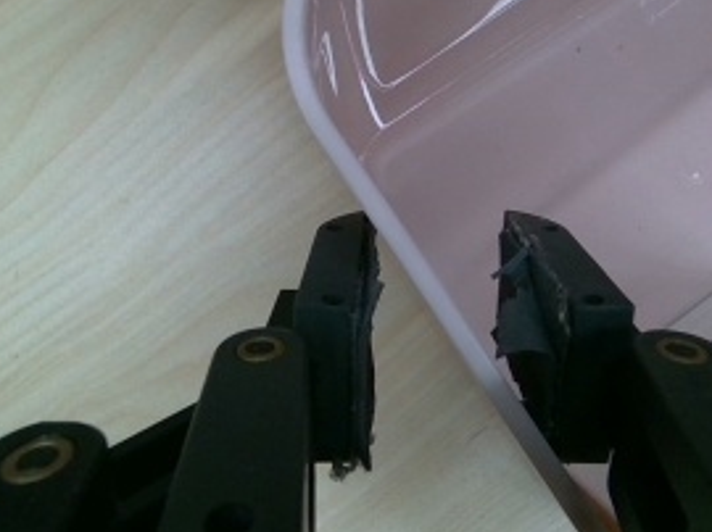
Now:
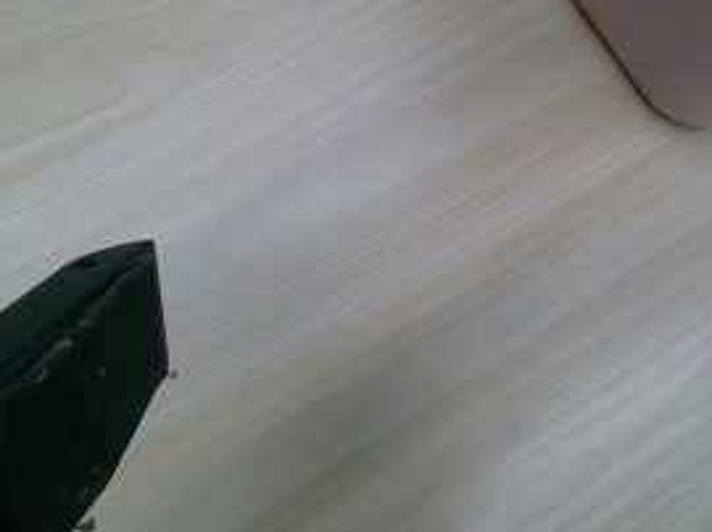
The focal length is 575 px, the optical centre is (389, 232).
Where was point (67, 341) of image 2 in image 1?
on the gripper
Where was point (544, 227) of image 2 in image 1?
out of view
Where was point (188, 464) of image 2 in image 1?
out of view
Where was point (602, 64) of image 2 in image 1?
[512, 450]
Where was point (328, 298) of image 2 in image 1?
out of view
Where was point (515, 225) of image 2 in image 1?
out of view
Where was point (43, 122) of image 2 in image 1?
out of view
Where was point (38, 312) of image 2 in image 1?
on the gripper
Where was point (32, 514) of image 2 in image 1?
on the gripper
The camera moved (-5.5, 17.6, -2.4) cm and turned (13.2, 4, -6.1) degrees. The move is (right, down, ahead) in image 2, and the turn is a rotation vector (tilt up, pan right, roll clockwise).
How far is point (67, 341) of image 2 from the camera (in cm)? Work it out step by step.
In image 1: it moves with the camera, so can't triangulate
Estimated depth ≈ 6.6 cm
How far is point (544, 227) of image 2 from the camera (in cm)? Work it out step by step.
In image 1: out of view, so can't triangulate
Estimated depth ≈ 17.4 cm
